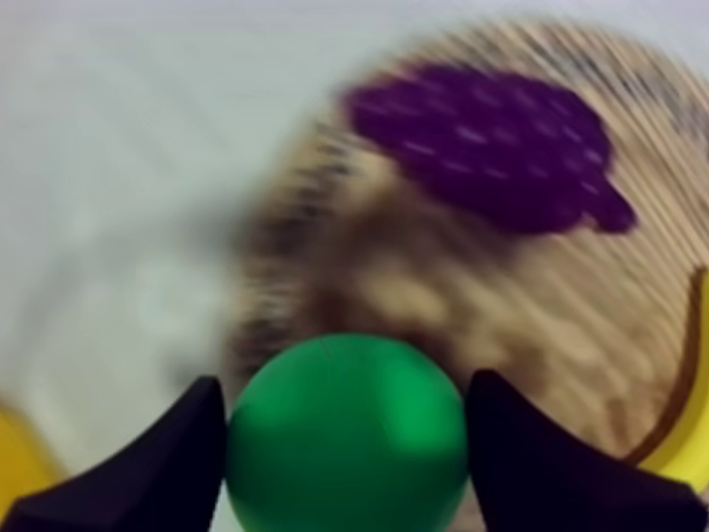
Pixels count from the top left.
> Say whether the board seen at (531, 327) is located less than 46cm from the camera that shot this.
yes
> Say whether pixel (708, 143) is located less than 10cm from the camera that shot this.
no
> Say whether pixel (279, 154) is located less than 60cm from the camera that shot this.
yes
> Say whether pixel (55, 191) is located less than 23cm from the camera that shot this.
no
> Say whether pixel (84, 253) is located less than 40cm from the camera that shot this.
yes
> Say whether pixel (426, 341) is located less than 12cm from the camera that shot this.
no
